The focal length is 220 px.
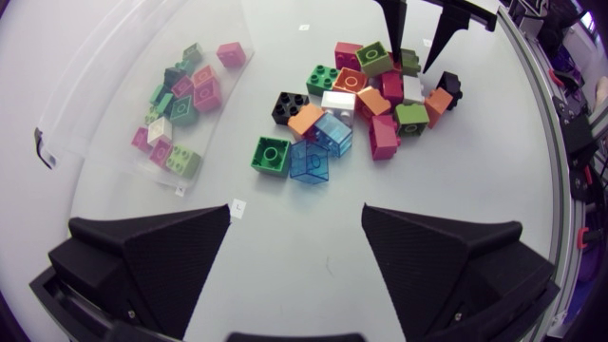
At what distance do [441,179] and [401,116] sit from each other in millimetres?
77

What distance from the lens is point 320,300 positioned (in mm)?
163

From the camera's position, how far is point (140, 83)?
0.421ft

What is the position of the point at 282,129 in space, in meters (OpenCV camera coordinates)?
(-0.014, -0.028, 0.236)

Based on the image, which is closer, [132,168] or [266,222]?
[132,168]

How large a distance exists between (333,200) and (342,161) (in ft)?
0.130

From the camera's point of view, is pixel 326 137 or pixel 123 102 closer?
pixel 123 102

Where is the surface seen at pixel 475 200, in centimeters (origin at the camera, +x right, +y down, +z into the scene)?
(18.7, 4.8, 16.1)

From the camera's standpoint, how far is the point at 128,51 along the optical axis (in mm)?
105

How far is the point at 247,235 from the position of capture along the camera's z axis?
20.0 cm

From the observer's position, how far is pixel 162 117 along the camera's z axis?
16.5 centimetres

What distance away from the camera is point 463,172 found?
0.576 feet

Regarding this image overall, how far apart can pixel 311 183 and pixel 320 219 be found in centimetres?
3.6

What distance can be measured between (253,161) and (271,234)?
0.235 feet

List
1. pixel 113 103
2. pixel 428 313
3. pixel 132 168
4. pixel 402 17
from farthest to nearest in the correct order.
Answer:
pixel 402 17 → pixel 132 168 → pixel 113 103 → pixel 428 313

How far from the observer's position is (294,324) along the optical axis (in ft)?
0.516

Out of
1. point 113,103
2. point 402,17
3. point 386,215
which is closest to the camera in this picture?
point 386,215

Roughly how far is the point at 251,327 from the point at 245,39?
0.348 meters

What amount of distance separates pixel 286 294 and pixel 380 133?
17.1cm

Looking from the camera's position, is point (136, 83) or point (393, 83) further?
point (393, 83)

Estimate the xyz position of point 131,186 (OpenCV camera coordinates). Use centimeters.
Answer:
(-24.8, 4.8, 25.6)

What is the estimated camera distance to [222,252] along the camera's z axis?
0.197 m

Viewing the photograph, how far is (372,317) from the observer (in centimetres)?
14.6
